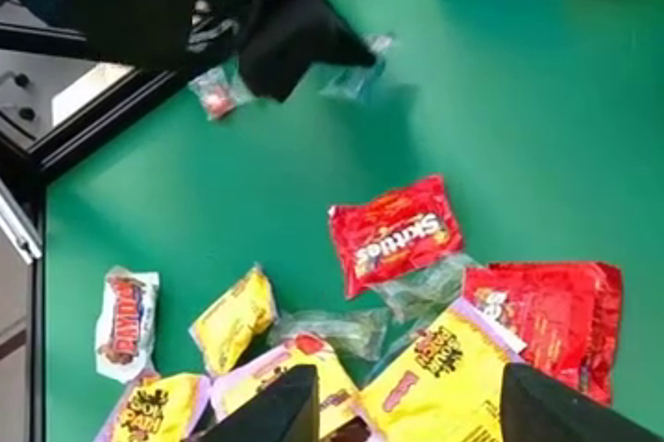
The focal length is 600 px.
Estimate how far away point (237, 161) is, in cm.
52.1
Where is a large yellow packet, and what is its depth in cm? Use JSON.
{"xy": [156, 417], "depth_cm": 38.7}
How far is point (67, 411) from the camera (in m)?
0.460
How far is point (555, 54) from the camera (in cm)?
42.0
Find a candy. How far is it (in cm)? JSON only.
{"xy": [394, 233], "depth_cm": 39.3}
